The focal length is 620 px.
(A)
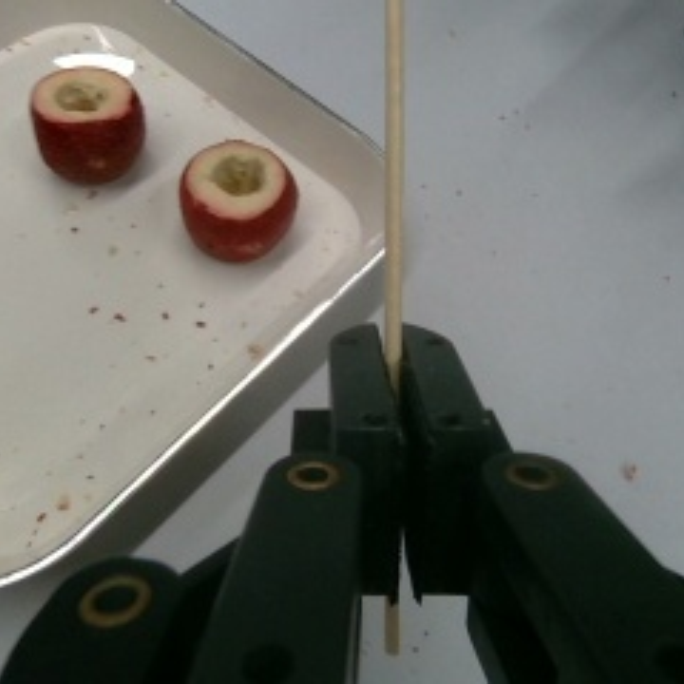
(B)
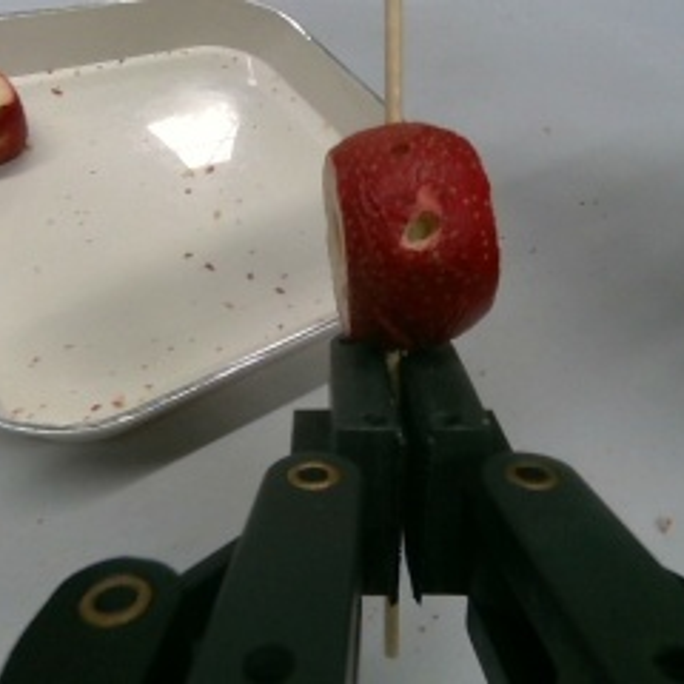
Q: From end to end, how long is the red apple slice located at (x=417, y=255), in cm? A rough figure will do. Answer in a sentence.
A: That's around 3cm.
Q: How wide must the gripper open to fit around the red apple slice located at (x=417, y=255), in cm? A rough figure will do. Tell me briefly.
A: Somewhere near 2cm.
